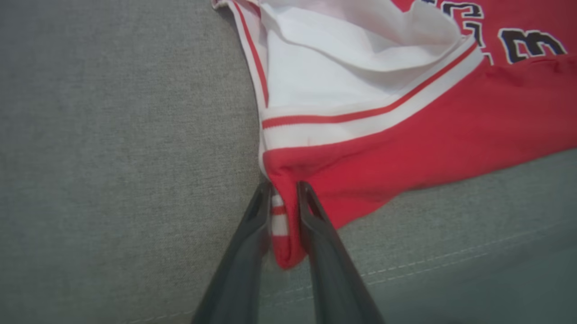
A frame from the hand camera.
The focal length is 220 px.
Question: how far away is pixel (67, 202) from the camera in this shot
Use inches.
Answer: That's 4.2 inches.

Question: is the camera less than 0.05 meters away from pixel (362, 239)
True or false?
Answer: false

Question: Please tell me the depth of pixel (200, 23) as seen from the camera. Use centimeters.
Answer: The depth is 14.7 centimeters.

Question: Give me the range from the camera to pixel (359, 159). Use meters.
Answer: 0.128 meters.

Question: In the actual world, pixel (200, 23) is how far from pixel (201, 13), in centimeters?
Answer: About 1.0 centimeters apart.

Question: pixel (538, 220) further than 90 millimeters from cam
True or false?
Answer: true

